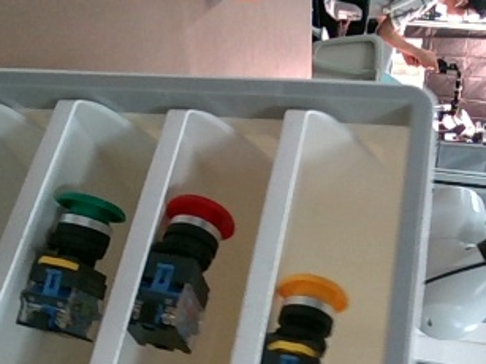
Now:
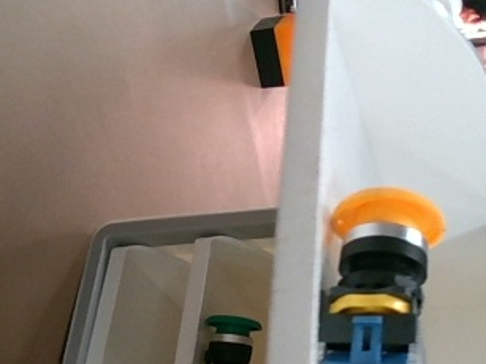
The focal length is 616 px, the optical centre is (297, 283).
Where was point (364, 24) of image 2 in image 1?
out of view
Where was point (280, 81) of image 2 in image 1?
out of view
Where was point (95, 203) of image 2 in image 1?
out of view
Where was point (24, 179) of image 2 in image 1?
out of view
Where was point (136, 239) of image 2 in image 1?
out of view
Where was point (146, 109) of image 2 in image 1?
out of view
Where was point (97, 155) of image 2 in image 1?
out of view
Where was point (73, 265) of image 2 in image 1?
out of view
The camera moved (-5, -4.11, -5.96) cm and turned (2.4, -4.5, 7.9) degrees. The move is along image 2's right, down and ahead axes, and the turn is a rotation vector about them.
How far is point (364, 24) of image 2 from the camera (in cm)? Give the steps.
In image 1: out of view, so can't triangulate
Depth: about 25.4 cm
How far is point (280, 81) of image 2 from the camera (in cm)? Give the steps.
In image 1: out of view, so can't triangulate
Depth: about 81.5 cm
